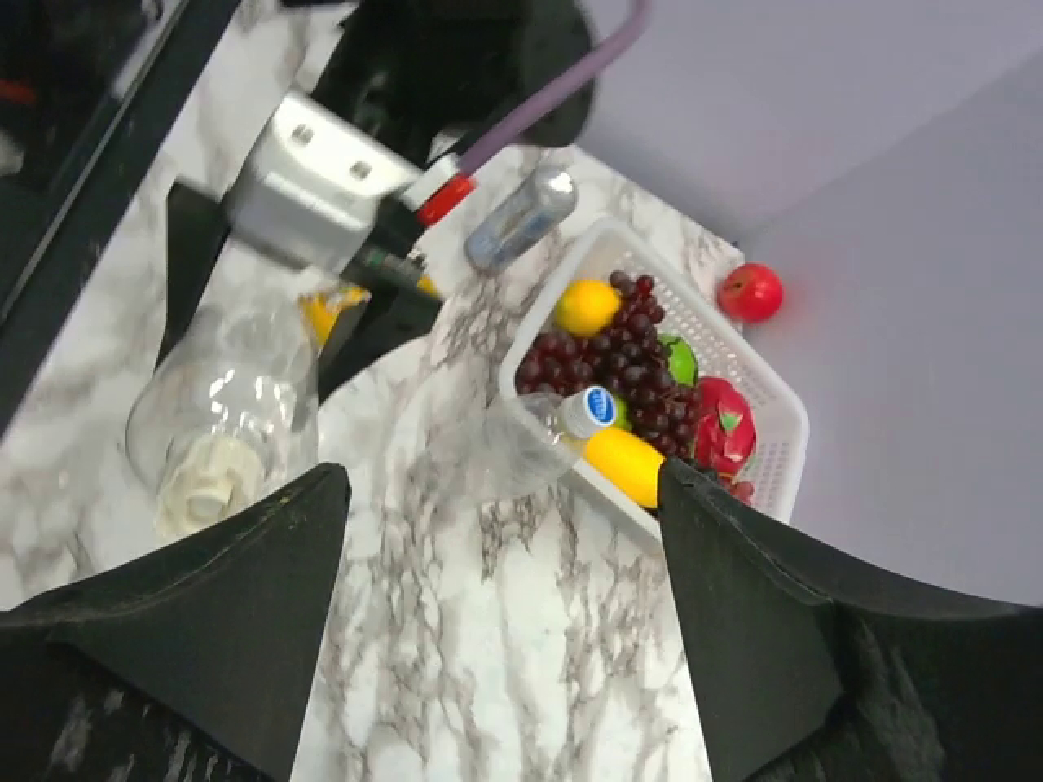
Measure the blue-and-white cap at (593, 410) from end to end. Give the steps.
Physical size ≈ 3.9 cm
Edge pixels: (561, 425), (613, 401)
Size in pixels = √((613 - 561)² + (425 - 401)²) = 57 px
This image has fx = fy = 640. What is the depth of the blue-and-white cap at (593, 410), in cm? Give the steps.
Distance = focal length · physical size / size in pixels = 640 · 3.9 / 57 = 43.8 cm
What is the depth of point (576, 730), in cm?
58.8
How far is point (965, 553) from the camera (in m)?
0.55
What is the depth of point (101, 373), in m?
0.47
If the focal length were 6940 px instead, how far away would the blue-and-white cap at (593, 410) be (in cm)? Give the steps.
Distance = focal length · physical size / size in pixels = 6940 · 3.9 / 57 = 474.8 cm
